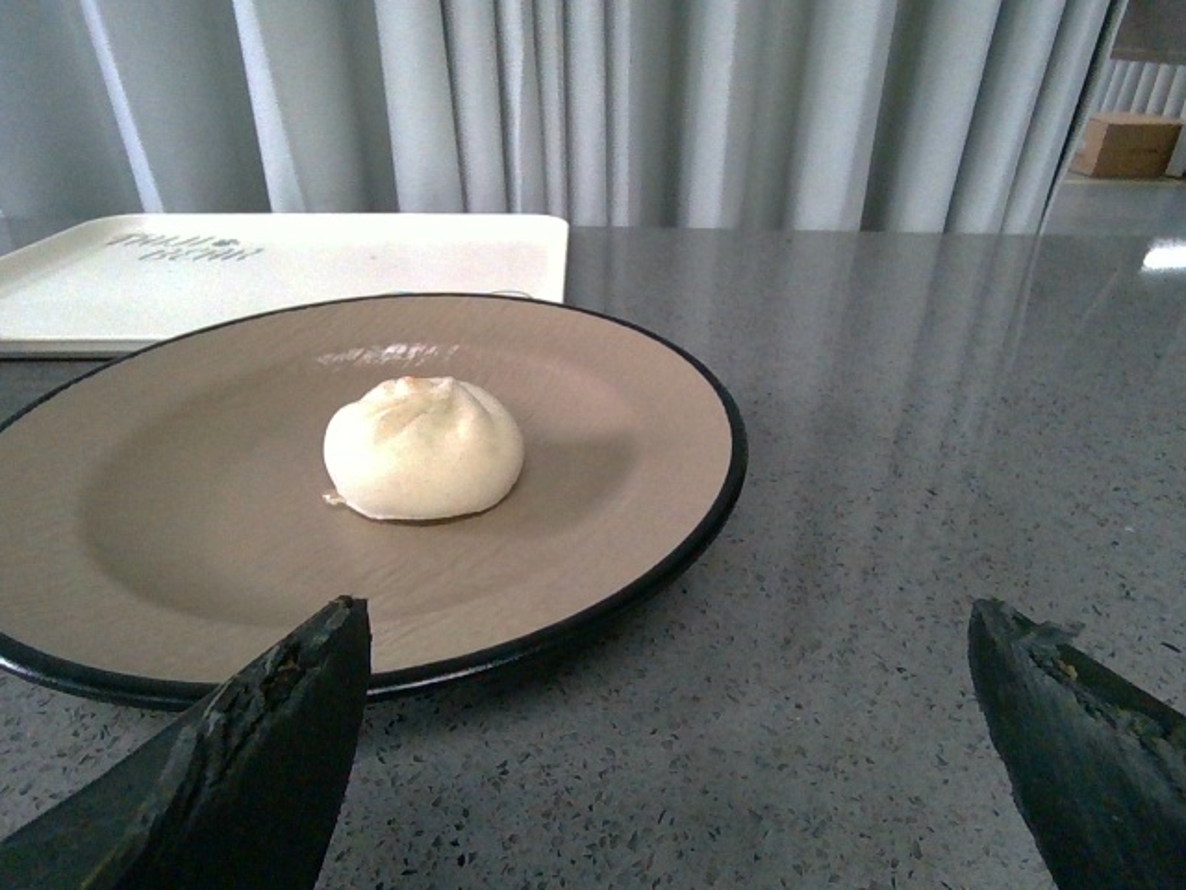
The length of the cream-white bun is about 2.3 inches.
The camera depth at the plate at 171,533 is 8.6 inches.
The cream-white bun is roughly 1.6 inches across.
The photo places the cream-white bun at a depth of 8.2 inches.
